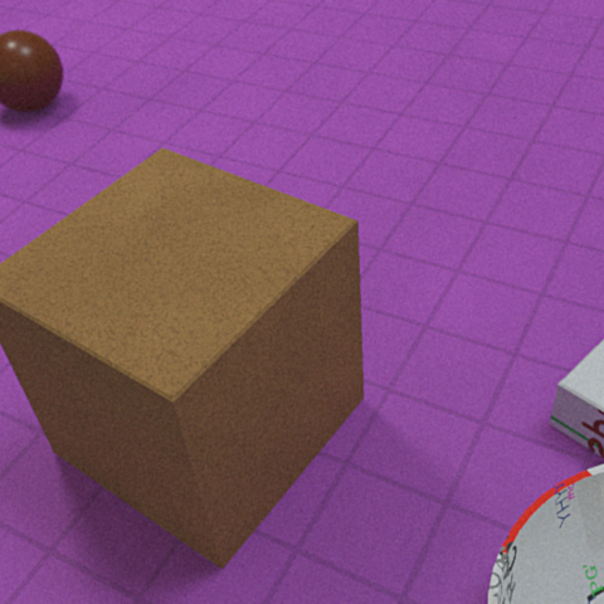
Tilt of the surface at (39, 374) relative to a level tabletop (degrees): 90 deg
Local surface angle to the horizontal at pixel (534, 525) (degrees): 71 deg
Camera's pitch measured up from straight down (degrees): 46 deg
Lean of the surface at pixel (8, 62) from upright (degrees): 40 deg
